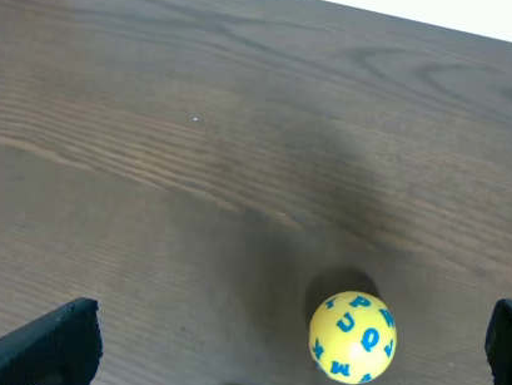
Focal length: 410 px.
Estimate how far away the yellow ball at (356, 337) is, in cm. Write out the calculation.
Real span ≈ 6.2 cm
Opposite edges: (309, 337), (396, 337)
Span in pixels = 396 - 309 = 87 px
Depth = focal length · real span / span in pixels = 410 · 6.2 / 87 = 29.2 cm
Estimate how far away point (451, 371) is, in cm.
33.0
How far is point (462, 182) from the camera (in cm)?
42.6
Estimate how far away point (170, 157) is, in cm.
42.5
